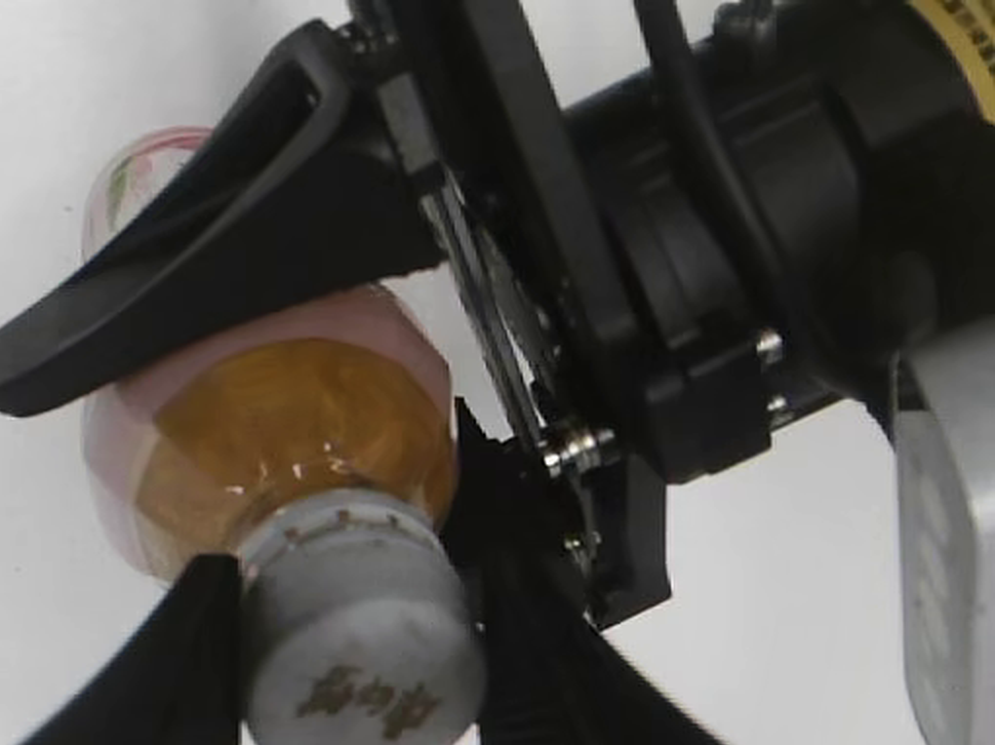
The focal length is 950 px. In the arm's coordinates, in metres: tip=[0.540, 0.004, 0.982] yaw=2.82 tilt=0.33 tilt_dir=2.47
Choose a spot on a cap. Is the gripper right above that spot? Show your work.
Cap: pixel (354, 673)
Spot straight below the gripper: (366, 633)
Offset right in the picture ≈ -0.008 m
Offset up in the picture ≈ 0.014 m, after correcting for the viewing angle (in raw pixels, the point is below the landing spot)
Picture right, in the arm's axes = (cos(yaw), sin(yaw)) = (cos(2.82), sin(2.82)) = (-0.949, 0.316)
Picture up, in the arm's axes = (-sin(yaw), cos(yaw)) = (-0.316, -0.949)
Move = offset right × picture right + offset up × picture up = -0.008 × (-0.949, 0.316) + 0.014 × (-0.316, -0.949) = (0.003, -0.016) m
Target = tip + move = (0.540, 0.004) + (0.003, -0.016) = (0.543, -0.012) m
Distance to move = √(0.003² + (-0.016)²) = 0.016 m
Lined up (within 0.02 m)? 0.016 < 0.02, so yes
